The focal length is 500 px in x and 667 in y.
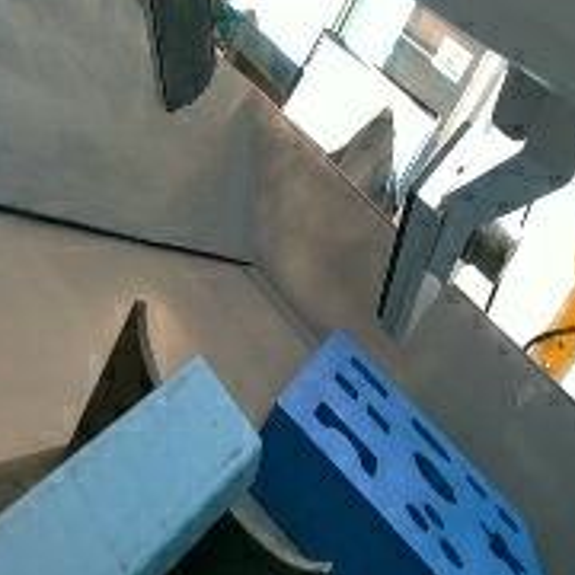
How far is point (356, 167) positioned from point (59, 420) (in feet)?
3.350

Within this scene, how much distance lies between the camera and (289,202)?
0.680 m

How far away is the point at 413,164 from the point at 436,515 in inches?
89.70

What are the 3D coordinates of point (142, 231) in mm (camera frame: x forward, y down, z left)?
(488, -42, 144)

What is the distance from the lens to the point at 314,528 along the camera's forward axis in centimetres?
31.8

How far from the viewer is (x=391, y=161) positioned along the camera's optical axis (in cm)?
116.4

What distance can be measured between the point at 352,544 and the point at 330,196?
41.0 centimetres

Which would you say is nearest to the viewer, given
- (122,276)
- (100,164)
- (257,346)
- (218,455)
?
(218,455)

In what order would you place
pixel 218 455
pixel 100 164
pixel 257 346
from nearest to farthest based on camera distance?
pixel 218 455 < pixel 100 164 < pixel 257 346

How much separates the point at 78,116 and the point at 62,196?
6.0 cm

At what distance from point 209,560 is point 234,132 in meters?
0.519

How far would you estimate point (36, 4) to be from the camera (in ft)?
1.289

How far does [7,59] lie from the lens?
14.40 inches

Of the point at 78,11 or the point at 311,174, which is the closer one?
the point at 78,11

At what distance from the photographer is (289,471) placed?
32.0 centimetres

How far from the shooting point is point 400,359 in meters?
0.604

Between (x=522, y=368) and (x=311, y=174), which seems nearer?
(x=522, y=368)

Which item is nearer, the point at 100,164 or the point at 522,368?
the point at 100,164

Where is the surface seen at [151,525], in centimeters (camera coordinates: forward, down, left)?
(16.4, 5.9, 4.5)

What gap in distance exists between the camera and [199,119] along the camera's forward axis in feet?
1.942

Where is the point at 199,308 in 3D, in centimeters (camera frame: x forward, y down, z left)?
(47.4, 1.5, 8.4)

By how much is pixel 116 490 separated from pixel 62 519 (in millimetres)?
18

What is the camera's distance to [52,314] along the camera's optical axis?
12.42 inches
